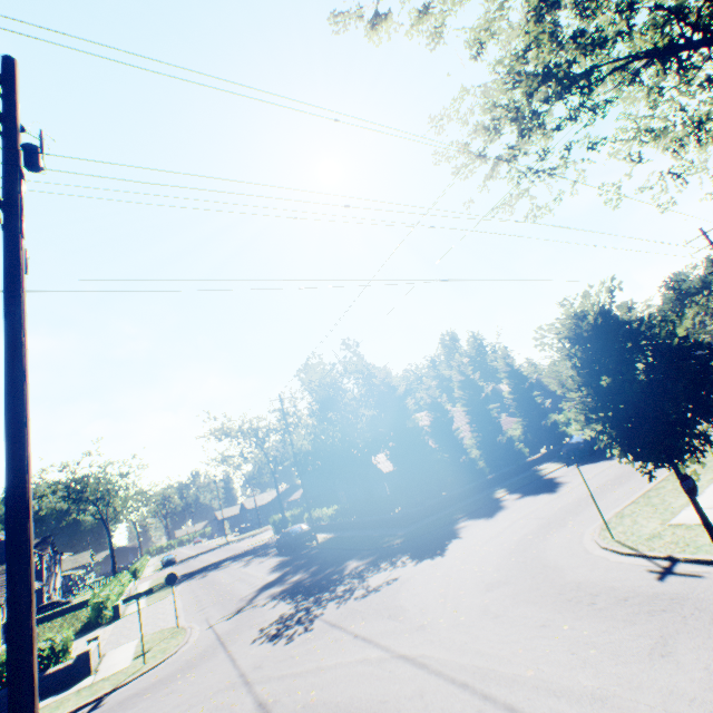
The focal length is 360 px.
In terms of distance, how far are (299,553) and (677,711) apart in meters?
25.3

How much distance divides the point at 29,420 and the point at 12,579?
160cm

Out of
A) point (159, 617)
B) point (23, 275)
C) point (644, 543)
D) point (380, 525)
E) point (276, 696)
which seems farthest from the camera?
point (380, 525)

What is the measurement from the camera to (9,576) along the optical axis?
345 cm

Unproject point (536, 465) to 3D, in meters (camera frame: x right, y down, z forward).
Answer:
(14.55, 8.78, 28.83)

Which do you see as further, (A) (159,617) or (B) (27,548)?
(A) (159,617)

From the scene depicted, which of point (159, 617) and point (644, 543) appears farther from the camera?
point (159, 617)

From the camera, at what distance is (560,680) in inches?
219

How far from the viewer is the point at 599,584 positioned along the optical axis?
7.95m

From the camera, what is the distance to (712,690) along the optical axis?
455cm

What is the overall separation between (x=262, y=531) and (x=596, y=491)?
190ft

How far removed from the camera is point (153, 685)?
10703 mm

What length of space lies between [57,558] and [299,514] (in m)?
37.0

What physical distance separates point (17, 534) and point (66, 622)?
39964mm

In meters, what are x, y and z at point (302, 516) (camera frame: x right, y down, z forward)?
(-7.48, 22.13, 49.34)

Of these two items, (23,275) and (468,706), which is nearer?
(23,275)

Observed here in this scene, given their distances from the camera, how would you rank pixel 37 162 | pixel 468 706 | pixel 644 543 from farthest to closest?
pixel 644 543, pixel 468 706, pixel 37 162

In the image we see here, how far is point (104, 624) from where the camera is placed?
2384 centimetres

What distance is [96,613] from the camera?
23625 mm

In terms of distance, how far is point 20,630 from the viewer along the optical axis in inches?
131

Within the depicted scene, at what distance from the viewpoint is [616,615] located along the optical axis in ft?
22.0

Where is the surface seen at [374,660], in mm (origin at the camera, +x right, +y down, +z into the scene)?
(410, 6769, 7949)

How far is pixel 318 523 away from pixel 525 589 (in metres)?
28.5
